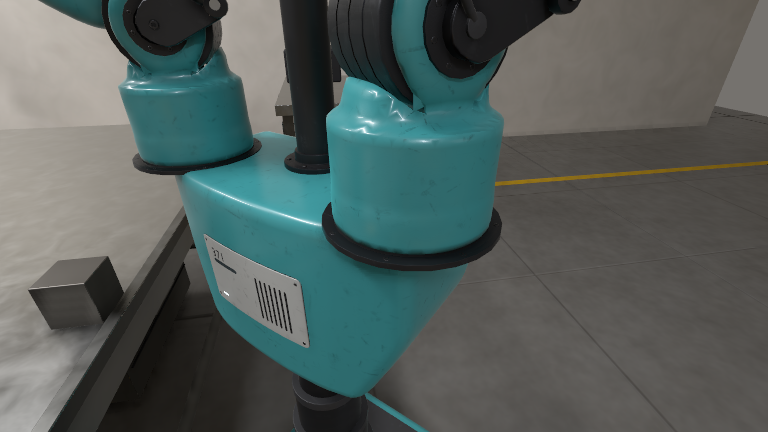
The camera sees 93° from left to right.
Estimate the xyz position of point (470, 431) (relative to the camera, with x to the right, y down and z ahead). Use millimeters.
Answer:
(300, 747, 1259)

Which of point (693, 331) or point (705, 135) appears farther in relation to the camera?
point (705, 135)

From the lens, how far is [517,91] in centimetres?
423.0

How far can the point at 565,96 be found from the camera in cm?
437.0

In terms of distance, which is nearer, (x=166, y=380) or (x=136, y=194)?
(x=136, y=194)

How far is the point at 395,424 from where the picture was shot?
1035 mm

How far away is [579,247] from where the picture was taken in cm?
228.3

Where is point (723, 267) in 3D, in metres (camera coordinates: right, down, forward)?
(1.961, 0.297, 2.097)

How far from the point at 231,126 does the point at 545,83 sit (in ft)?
14.891

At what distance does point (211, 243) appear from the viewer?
463 millimetres

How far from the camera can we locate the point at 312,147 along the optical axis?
17.73 inches

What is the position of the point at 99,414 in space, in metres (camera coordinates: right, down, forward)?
(-0.379, 0.264, 0.484)

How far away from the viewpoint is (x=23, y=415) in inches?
16.18

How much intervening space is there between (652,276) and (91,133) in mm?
2801

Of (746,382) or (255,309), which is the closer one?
(255,309)

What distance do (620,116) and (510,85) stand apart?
1646mm

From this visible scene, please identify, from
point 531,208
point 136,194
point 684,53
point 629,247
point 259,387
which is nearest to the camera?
point 136,194

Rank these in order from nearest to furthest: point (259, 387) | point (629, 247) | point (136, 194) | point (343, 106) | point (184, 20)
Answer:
point (343, 106) < point (184, 20) < point (136, 194) < point (259, 387) < point (629, 247)

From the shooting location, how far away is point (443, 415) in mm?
1310

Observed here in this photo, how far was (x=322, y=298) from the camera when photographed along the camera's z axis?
381mm

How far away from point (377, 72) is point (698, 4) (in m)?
5.787

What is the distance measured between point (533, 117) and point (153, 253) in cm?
455.1

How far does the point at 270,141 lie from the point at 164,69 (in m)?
0.172
